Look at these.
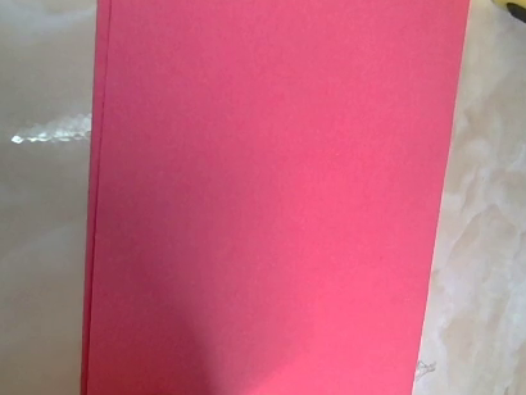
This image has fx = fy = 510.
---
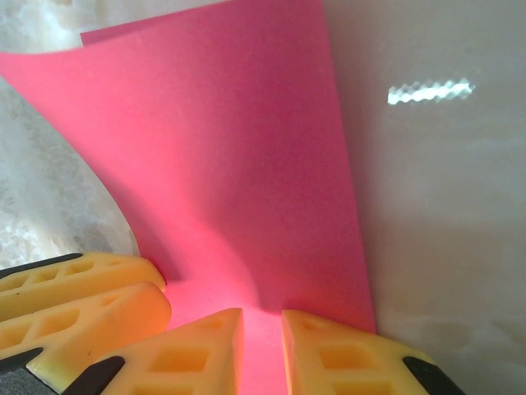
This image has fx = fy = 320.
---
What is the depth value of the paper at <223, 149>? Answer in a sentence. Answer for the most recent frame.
It's about 7.7 centimeters away.

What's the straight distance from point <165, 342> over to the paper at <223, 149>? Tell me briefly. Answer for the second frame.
Around 4.5 centimeters.

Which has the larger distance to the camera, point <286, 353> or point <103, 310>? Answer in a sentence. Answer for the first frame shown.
Point <286, 353> is further away.

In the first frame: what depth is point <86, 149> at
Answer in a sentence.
I'd say 7.1 centimeters.

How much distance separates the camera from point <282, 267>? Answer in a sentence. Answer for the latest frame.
The depth is 8.2 centimeters.

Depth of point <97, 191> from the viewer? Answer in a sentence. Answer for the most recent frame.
That's 13.1 centimeters.

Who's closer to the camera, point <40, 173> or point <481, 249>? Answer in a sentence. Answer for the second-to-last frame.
The closer one is point <40, 173>.

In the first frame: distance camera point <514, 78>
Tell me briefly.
About 15.7 centimeters.

